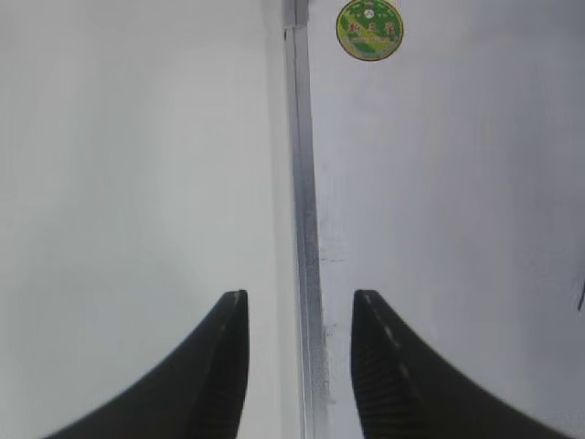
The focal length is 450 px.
Q1. From the camera, how far is pixel (90, 341)? Answer in a sentence.
A1. The camera depth at pixel (90, 341) is 328 mm.

Q2. How far does pixel (288, 277) lie from the point of view of this shot? Answer in a sentence.
A2. Pixel (288, 277) sits 342 mm from the camera.

Q3. What distance separates pixel (458, 394) from the camera? Answer in a sentence.
A3. The distance from the camera to pixel (458, 394) is 72 mm.

Q4. how far pixel (138, 201) from pixel (288, 277)
Answer in a sentence.
A4. The estimated distance from pixel (288, 277) to pixel (138, 201) is 128 mm.

Q5. Is pixel (292, 200) in excess of 220 mm from the lens? Yes or no?
A5. Yes.

Q6. Depth of pixel (88, 315) from the viewer? Answer in a sentence.
A6. In camera coordinates, pixel (88, 315) has a depth of 330 mm.

